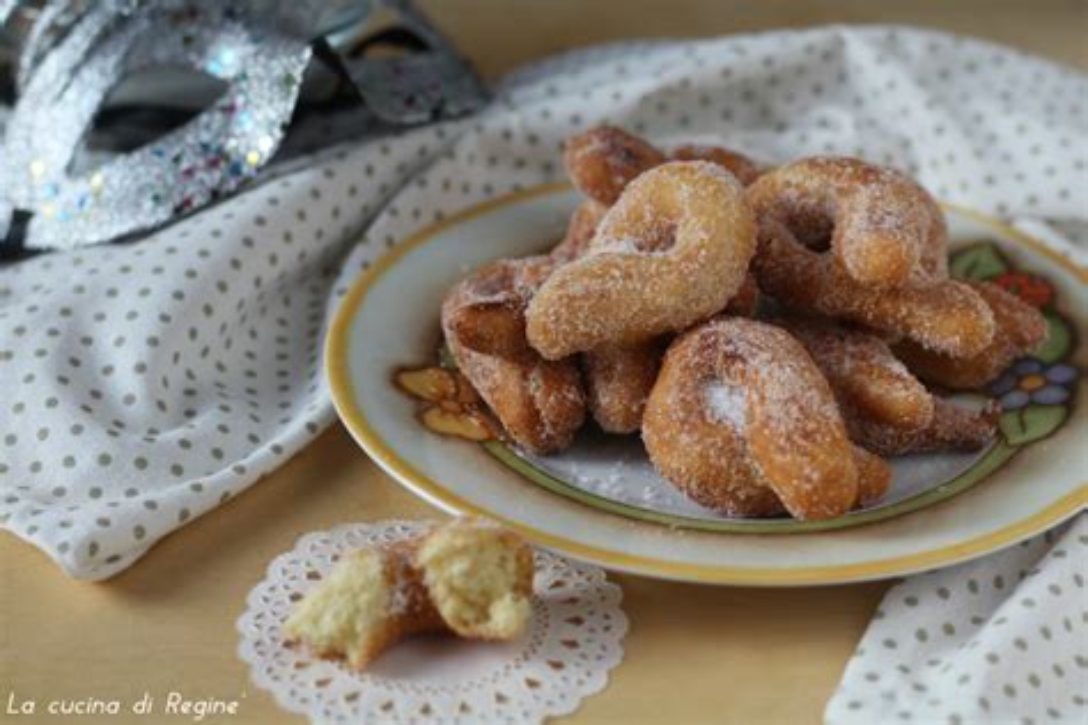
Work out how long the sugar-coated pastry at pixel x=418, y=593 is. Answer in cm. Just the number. 7.0
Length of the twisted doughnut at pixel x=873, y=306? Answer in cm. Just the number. 7.7
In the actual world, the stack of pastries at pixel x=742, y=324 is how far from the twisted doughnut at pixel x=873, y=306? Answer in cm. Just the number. 5.0
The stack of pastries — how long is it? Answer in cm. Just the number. 17.9
